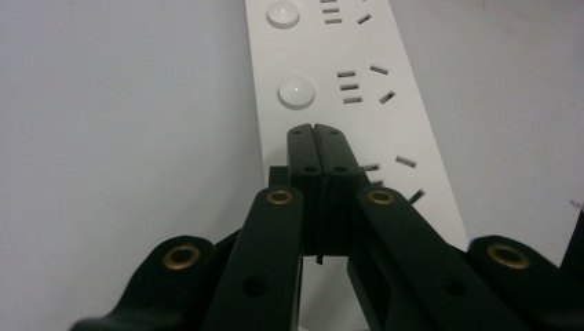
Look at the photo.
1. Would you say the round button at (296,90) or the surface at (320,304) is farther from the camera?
round button at (296,90)
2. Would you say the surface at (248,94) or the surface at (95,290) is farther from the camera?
surface at (248,94)
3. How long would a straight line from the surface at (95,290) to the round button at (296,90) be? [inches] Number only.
4.6
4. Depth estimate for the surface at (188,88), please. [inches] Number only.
6.3
